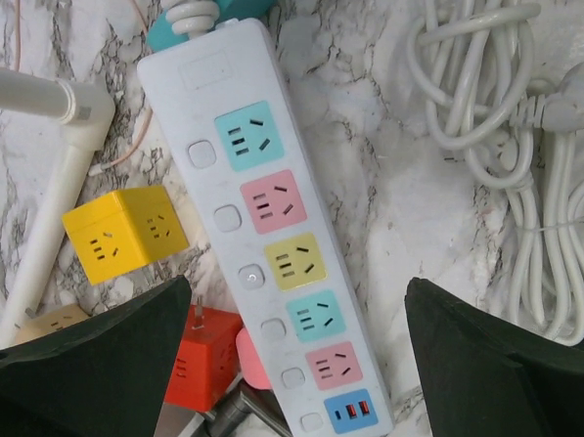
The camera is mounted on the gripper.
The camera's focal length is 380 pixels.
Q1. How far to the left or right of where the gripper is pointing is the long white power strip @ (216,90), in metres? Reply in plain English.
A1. Measured sideways from the fingers, the position of the long white power strip @ (216,90) is 0.050 metres to the left.

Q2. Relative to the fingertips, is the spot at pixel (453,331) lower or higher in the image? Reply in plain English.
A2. The spot at pixel (453,331) is lower in the image.

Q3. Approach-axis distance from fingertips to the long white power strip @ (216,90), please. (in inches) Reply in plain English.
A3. Looking down the gripper's axis, the fingertips are behind the long white power strip @ (216,90) by 4.9 inches.

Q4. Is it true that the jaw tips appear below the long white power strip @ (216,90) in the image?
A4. Yes.

